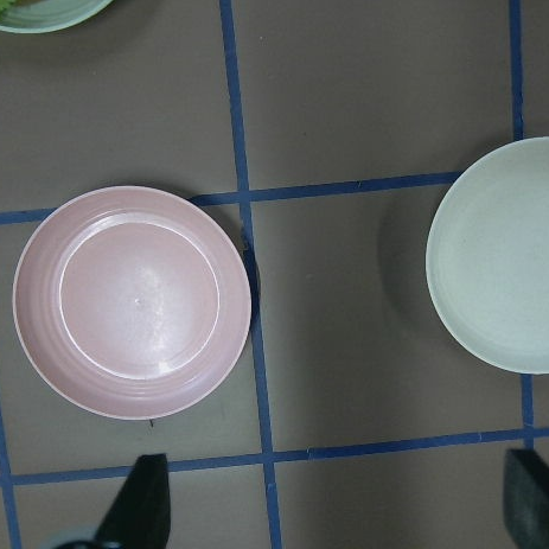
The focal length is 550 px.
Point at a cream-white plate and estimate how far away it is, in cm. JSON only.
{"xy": [542, 253], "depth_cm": 48.5}
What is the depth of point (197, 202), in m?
0.48
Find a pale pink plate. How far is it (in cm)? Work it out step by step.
Location: (132, 301)
Edge pixels: (12, 303), (250, 303)
Apparent size = 250 - 12 = 238 px
Physical size ≈ 20.4 cm
Depth = focal length × physical size / apparent size = 550 × 20.4 / 238 = 47.1 cm
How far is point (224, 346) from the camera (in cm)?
48.8
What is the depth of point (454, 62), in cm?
47.1
